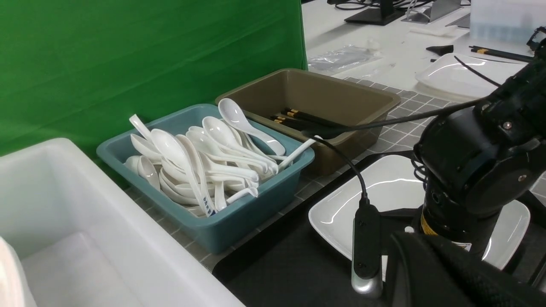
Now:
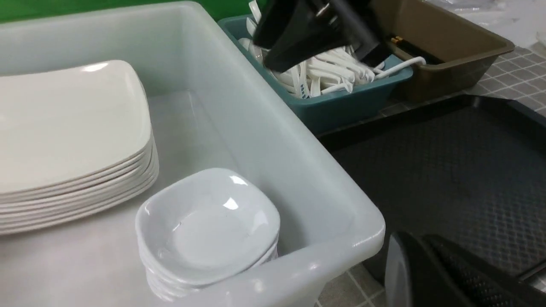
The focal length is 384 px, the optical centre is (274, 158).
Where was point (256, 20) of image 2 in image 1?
[141, 134]
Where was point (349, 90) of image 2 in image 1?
[254, 194]
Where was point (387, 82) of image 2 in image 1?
[292, 170]
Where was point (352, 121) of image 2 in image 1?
[269, 216]
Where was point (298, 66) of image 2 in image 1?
[197, 176]
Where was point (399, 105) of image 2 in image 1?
[313, 183]
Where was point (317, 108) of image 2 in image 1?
[226, 222]
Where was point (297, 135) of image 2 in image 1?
[200, 289]
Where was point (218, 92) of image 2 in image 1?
[108, 234]
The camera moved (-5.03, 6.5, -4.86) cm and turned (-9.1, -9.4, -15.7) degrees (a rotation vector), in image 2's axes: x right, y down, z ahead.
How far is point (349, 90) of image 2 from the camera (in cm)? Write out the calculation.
In image 1: (254, 194)
Lens distortion: small
Without the rotation = (254, 194) rotated by (9.1, 9.4, 15.7) degrees = (316, 135)
Shift in y = 135 - 90 = 45 px
Pixels from centre = 135 - 158 = -23 px
Depth = (focal length × move down - pixels from centre × move ahead) / shift = (384 × 6.5 - (-23) × (-4.86)) / 45 = (2496 - 111.78) / 45 = 2384.22 / 45 = 53.0 cm
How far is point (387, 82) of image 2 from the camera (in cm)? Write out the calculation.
In image 1: (292, 170)
Lens distortion: small
Without the rotation = (292, 170) rotated by (9.1, 9.4, 15.7) degrees = (360, 122)
Shift in y = 122 - 82 = 40 px
Pixels from centre = 122 - 158 = -36 px
Depth = (focal length × move down - pixels from centre × move ahead) / shift = (384 × 6.5 - (-36) × (-4.86)) / 40 = (2496 - 174.96) / 40 = 2321.04 / 40 = 58.0 cm
